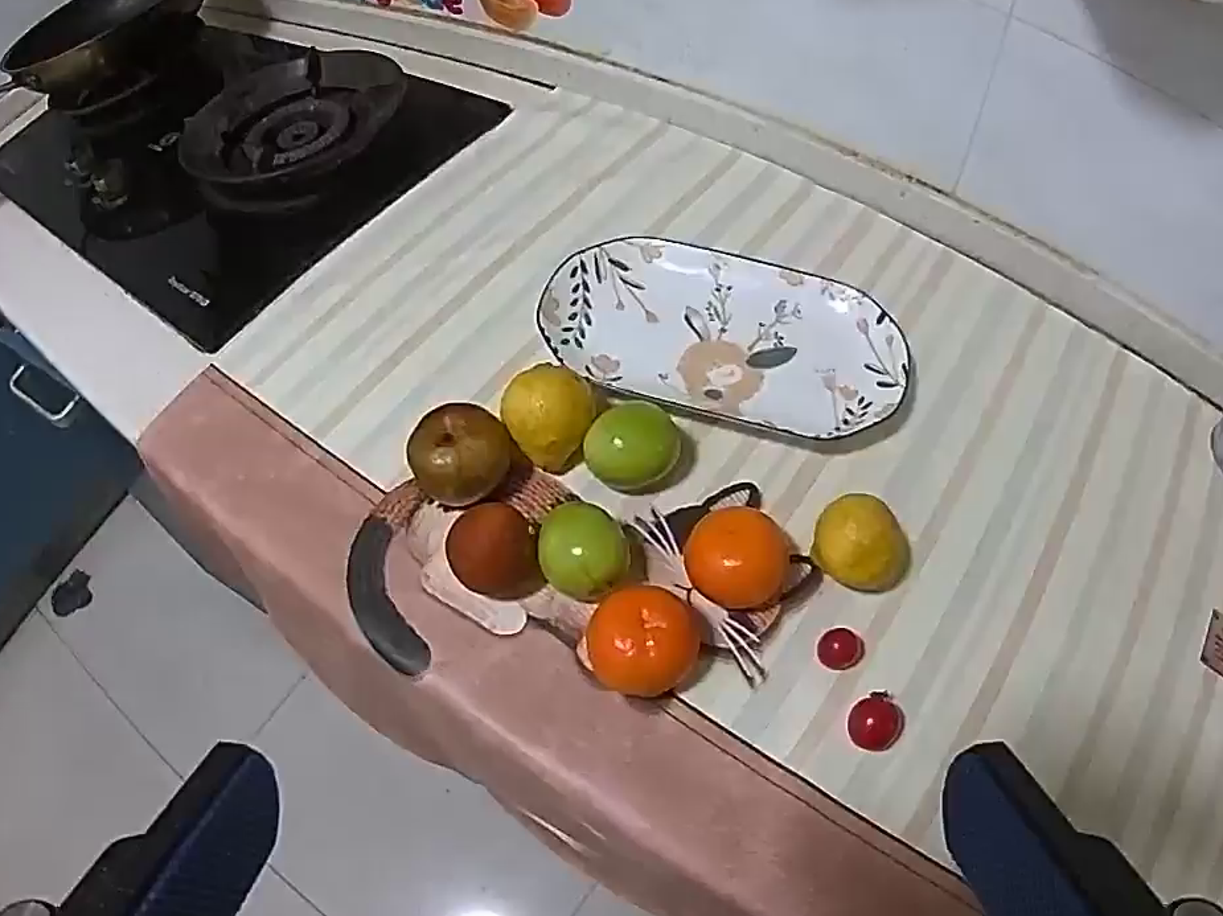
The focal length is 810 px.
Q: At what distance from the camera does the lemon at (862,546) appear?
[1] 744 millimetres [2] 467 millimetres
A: [2]
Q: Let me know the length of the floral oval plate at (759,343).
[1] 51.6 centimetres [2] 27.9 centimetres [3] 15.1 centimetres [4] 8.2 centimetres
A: [2]
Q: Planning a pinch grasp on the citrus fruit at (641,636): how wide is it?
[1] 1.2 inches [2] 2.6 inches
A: [2]
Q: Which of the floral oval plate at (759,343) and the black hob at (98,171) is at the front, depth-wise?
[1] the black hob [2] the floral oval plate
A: [2]
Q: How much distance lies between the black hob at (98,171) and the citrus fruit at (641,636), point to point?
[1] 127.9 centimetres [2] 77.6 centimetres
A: [2]
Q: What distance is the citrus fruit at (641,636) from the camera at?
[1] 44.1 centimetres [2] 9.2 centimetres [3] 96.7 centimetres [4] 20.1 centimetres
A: [1]
